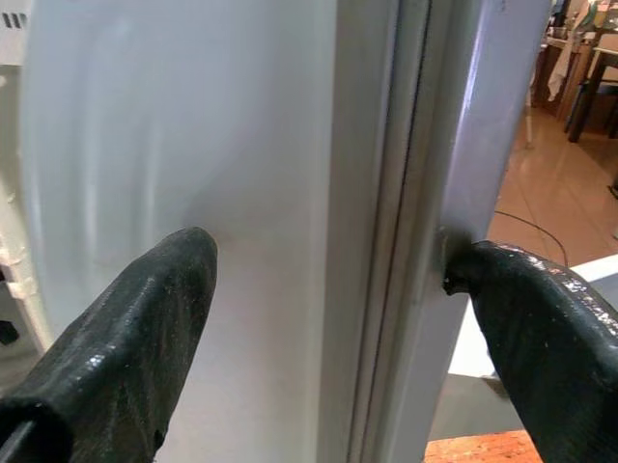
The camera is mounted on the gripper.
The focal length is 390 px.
> what depth is point x=432, y=70 at
Roughly 8.0 cm from the viewpoint.
> what depth is point x=309, y=185 at
Roughly 10.5 cm from the viewpoint.
> what depth is point x=537, y=442 at
Roughly 7.3 cm from the viewpoint.
> what depth is point x=507, y=332 at
Roughly 8.0 cm from the viewpoint.
> what depth is point x=264, y=18 at
Roughly 9.1 cm from the viewpoint.
> what depth is point x=148, y=341 at
Roughly 6.2 cm from the viewpoint.
> Tell me the distance from the viewpoint to point x=331, y=265.
It's 11.1 cm away.
